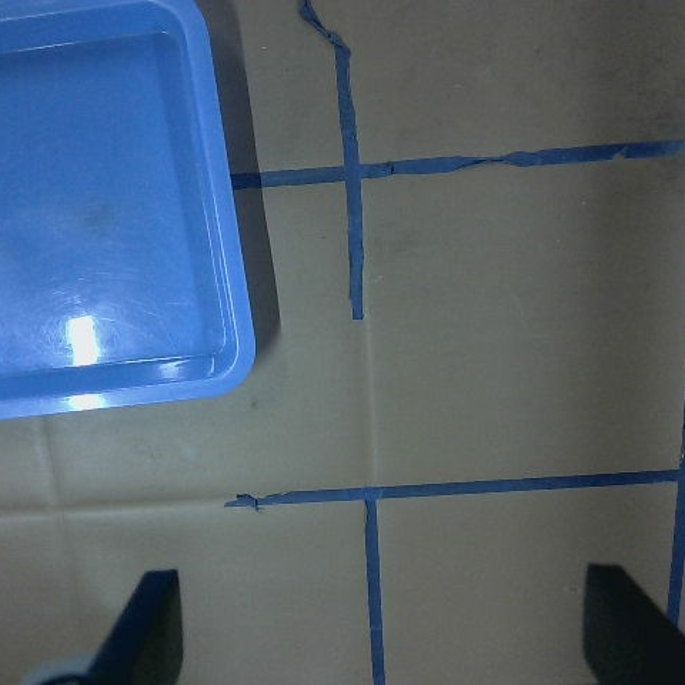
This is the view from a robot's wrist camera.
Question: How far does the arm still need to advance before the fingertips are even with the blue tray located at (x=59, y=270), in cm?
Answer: 31.7 cm or so.

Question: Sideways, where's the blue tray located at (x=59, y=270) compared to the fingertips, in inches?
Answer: Approximately 8.0 in to the left.

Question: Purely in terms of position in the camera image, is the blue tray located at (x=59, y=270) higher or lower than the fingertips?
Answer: The blue tray located at (x=59, y=270) is higher in the camera image.

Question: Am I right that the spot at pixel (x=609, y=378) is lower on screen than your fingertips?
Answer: No.

